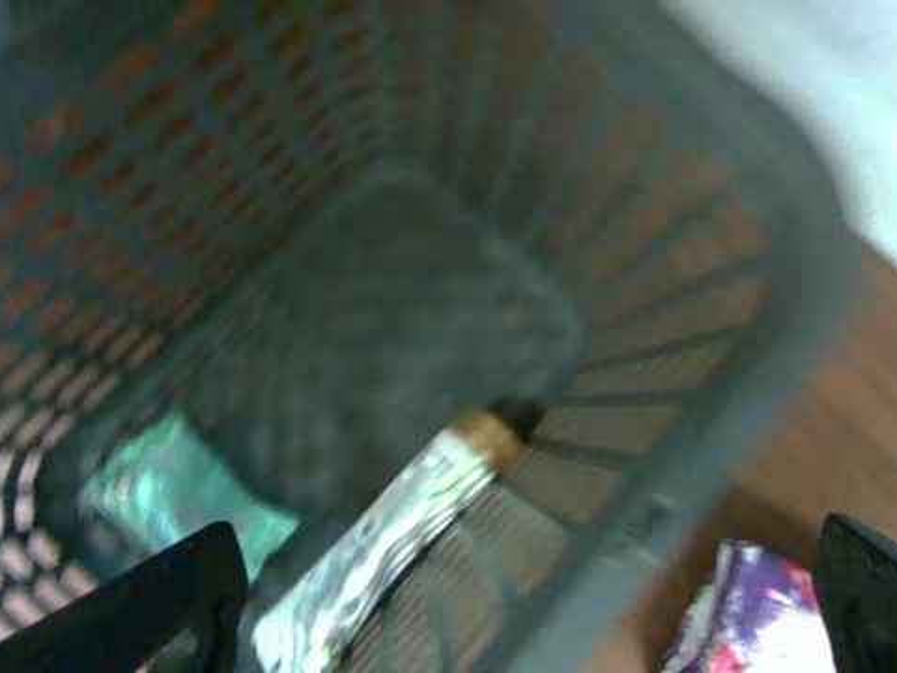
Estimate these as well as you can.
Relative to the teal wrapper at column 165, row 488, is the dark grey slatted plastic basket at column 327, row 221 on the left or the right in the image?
right
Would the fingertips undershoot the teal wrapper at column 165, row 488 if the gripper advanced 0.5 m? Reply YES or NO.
NO
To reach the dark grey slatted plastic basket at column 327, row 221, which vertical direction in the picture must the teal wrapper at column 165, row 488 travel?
up
